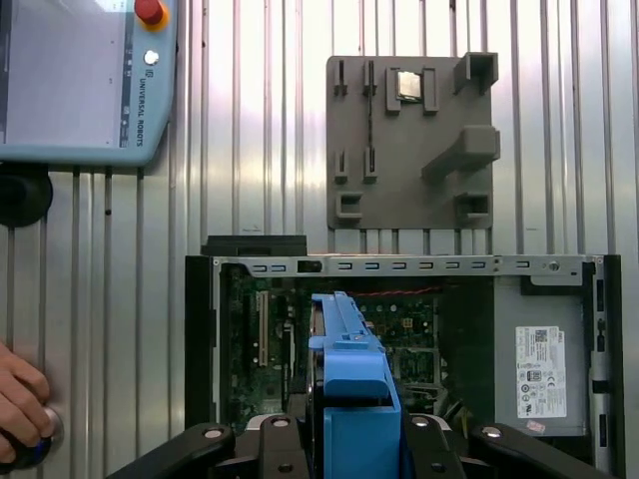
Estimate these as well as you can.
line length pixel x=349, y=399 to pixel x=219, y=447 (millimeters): 38
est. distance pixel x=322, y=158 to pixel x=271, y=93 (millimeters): 106
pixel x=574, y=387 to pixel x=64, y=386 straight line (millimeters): 555
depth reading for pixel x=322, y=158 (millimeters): 500
